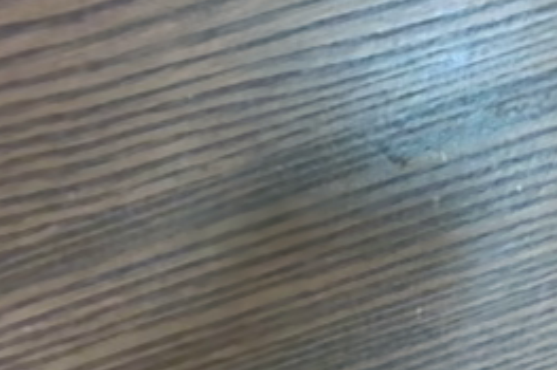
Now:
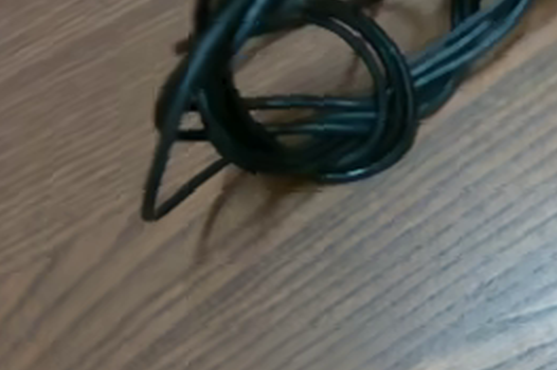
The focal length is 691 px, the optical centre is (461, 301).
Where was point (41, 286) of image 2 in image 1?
out of view
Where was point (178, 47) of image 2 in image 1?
out of view
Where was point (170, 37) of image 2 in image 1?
out of view
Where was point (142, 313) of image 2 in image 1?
out of view
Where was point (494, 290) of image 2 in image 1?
out of view
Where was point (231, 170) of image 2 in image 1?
out of view
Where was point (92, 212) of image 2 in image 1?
out of view
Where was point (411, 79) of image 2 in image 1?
out of view
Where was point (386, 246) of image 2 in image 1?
out of view
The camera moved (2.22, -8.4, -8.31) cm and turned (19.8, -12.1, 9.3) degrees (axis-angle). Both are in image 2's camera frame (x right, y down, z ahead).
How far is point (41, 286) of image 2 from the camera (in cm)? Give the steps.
In image 1: out of view, so can't triangulate
Depth by eye ≈ 29.3 cm
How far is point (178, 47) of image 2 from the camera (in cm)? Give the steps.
In image 1: out of view, so can't triangulate
Depth by eye ≈ 30.9 cm
